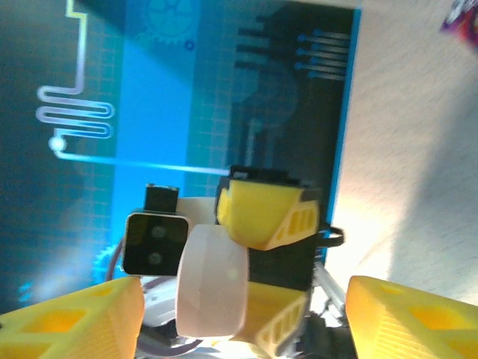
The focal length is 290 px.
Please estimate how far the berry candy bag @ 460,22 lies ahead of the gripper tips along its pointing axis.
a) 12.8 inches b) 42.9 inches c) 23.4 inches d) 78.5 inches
a

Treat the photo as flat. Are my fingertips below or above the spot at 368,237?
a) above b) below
b

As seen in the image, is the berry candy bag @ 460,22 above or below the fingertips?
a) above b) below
a

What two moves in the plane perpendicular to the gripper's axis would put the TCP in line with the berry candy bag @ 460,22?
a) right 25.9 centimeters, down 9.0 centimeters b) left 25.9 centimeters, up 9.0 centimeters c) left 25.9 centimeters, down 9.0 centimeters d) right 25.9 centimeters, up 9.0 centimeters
d

